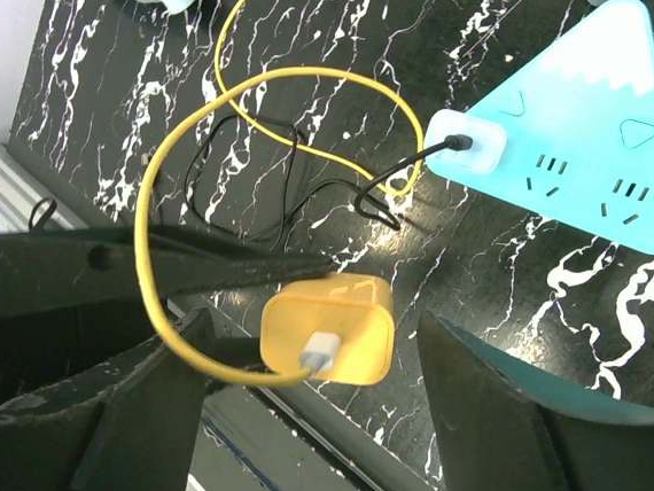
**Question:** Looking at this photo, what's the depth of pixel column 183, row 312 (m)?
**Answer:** 0.457 m

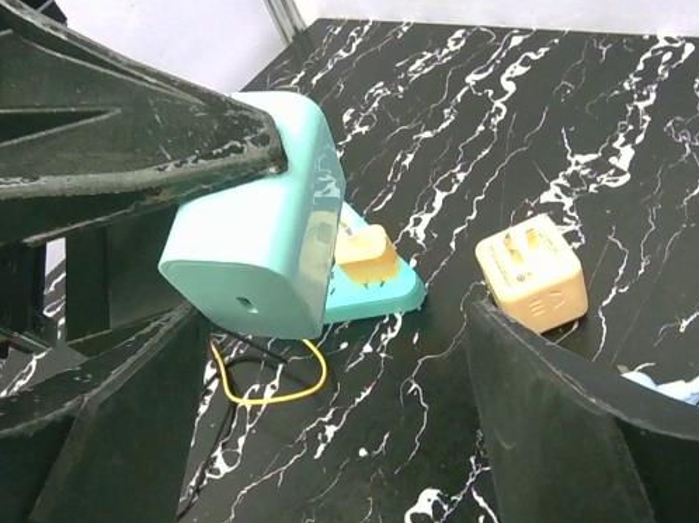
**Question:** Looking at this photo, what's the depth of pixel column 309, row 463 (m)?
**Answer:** 0.396 m

